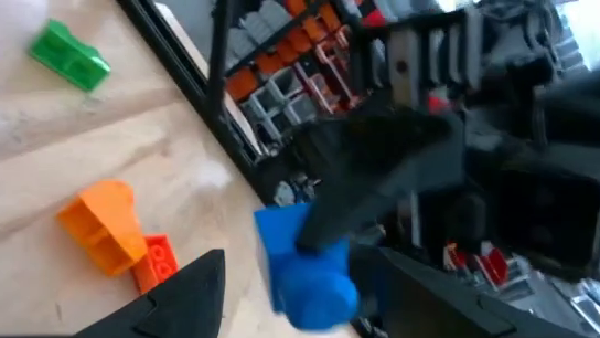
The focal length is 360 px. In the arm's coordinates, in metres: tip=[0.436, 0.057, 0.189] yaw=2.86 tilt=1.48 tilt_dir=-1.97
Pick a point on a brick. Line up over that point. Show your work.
Brick: at (302, 271)
Going straight down, the gripper lands: below the image
Gap right in the image ≈ 0.013 m
Gap up in the image ≈ 0.012 m
Image right, in the arm's axes = (cos(yaw), sin(yaw)) = (cos(2.86), sin(2.86)) = (-0.961, 0.278)
Image up, in the arm's axes = (-sin(yaw), cos(yaw)) = (-0.278, -0.961)
Move = gap right × image right + gap up × image up = 0.013 × (-0.961, 0.278) + 0.012 × (-0.278, -0.961) = (-0.016, -0.008) m
Goal = tip + move = (0.436, 0.057) + (-0.016, -0.008) = (0.420, 0.049) m
Length of the move = √((-0.016)² + (-0.008)²) = 0.018 m
Lined up already (within 0.02 m)? 0.018 < 0.02, so yes
